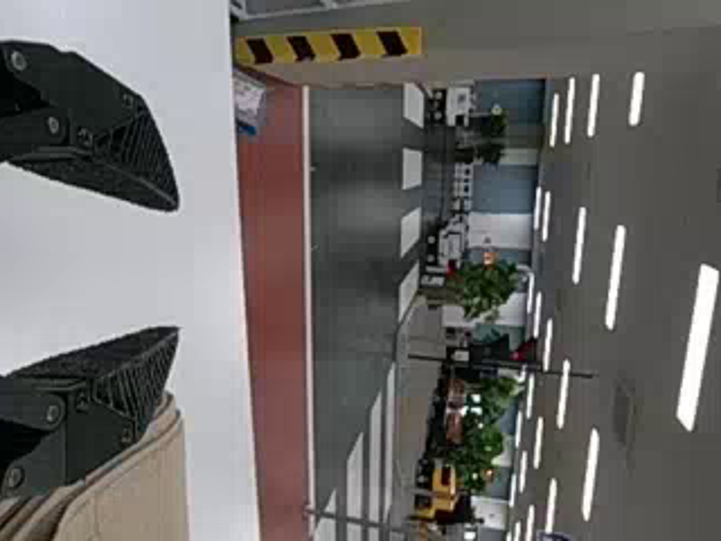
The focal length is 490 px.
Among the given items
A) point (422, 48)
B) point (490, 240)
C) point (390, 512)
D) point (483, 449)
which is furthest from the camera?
point (490, 240)

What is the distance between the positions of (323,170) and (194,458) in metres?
3.053

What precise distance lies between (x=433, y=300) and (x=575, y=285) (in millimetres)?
2387

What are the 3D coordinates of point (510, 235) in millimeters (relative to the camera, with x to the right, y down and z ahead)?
(4026, -945, 13266)

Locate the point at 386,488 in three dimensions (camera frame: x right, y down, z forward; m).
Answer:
(0.333, 2.838, 6.370)

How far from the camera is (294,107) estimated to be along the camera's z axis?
2.840 meters

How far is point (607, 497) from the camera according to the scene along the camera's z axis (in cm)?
567.6

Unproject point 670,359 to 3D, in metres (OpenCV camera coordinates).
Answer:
(2.656, 0.764, 4.234)

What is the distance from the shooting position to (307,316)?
126.70 inches

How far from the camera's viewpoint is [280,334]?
9.317 feet

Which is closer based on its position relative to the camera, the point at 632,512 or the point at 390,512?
the point at 632,512

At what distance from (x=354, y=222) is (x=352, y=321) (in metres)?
0.894

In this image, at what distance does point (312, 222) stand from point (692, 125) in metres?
3.308

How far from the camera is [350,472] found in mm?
4554

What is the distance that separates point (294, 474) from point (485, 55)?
268.7cm

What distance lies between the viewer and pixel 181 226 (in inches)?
17.29

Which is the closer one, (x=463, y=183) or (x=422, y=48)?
(x=422, y=48)

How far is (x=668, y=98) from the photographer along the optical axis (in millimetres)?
4693

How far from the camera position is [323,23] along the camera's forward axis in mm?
1935

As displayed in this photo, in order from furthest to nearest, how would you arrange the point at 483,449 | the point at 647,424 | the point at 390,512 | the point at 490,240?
the point at 490,240
the point at 483,449
the point at 390,512
the point at 647,424

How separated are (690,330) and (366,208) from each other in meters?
2.854

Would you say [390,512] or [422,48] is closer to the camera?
[422,48]

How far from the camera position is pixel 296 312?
120.22 inches
